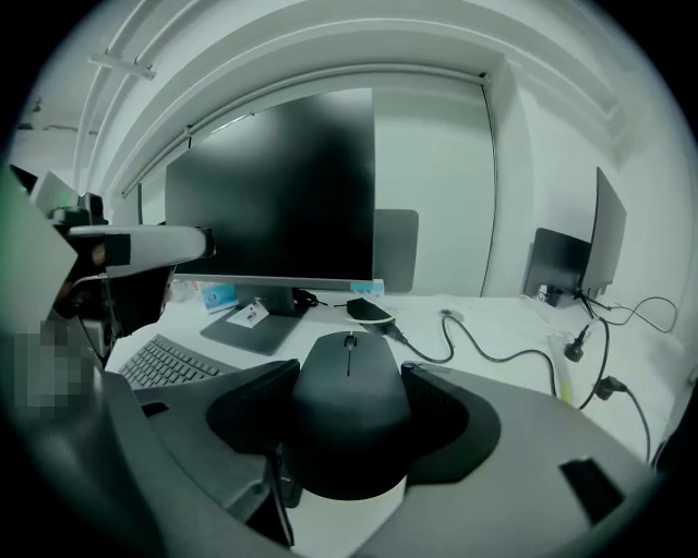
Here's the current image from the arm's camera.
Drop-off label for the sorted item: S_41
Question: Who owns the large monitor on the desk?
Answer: I can't tell from the photo.

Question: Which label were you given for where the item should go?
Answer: The label I was given is S_41.

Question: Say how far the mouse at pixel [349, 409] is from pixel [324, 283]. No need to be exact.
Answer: 19 centimeters

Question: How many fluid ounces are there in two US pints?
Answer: Two US pints are 32 US fluid ounces.

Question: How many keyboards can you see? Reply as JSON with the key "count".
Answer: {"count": 1}

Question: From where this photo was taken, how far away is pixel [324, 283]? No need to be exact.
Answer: 25 centimeters

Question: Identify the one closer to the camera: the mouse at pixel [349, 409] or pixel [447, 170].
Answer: the mouse at pixel [349, 409]

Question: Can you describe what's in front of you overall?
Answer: I'm looking at a white desk in a pale room, with a large dark monitor, a keyboard and some loose black cables on it. A dark computer mouse is between the jaws of my gripper in the foreground, and more screens stand off to the right.

